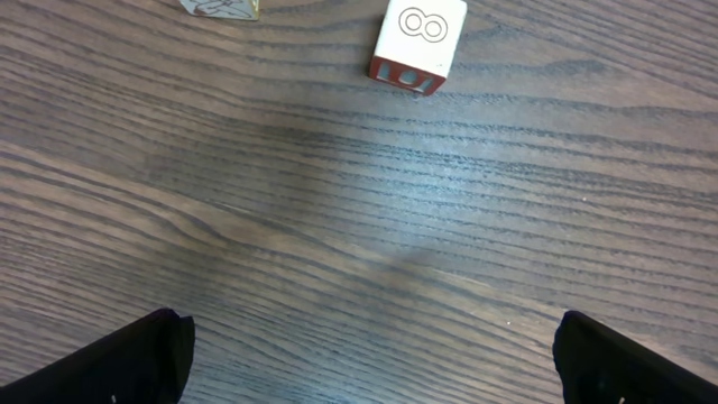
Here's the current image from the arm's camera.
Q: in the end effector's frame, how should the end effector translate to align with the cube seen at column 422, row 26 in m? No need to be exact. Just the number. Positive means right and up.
(0.02, 0.07)
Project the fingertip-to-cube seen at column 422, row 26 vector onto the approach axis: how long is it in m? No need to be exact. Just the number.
0.09
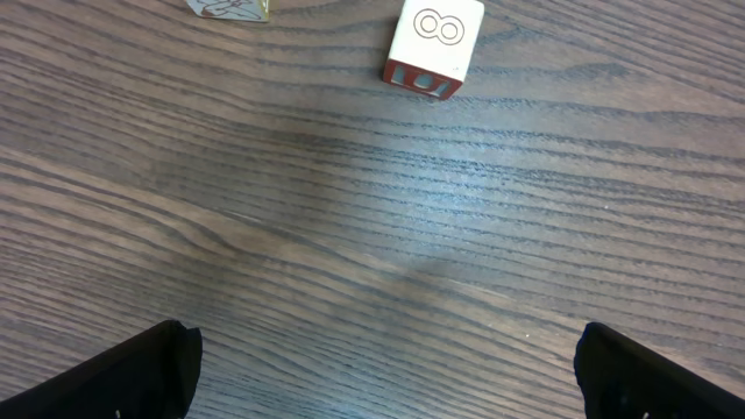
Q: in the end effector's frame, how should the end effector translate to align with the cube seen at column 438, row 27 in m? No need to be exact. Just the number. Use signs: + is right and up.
(0.02, 0.07)
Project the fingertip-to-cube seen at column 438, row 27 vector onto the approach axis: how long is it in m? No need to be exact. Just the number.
0.08
